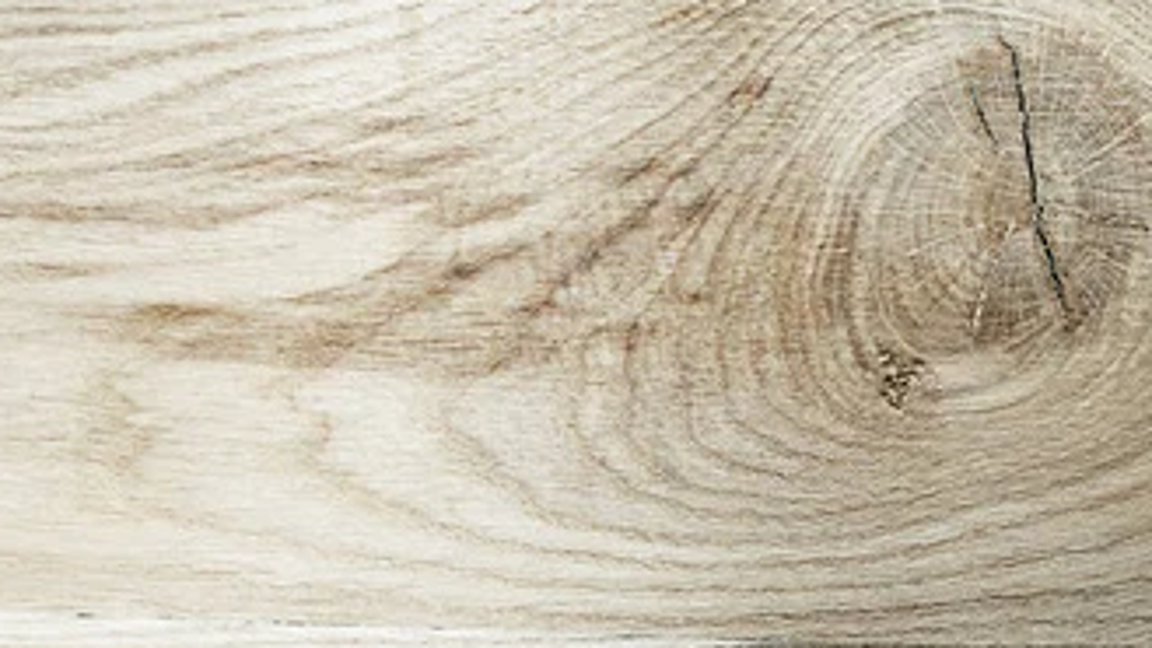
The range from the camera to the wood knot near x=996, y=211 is 68.9 cm.
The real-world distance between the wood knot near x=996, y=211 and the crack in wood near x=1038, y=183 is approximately 1.0 cm.
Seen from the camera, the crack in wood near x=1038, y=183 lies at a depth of 69.1 cm.
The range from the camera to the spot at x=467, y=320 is 68.4 cm.
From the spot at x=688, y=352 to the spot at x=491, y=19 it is 7.6 cm.
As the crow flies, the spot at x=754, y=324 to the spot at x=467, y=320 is 5.7 cm.
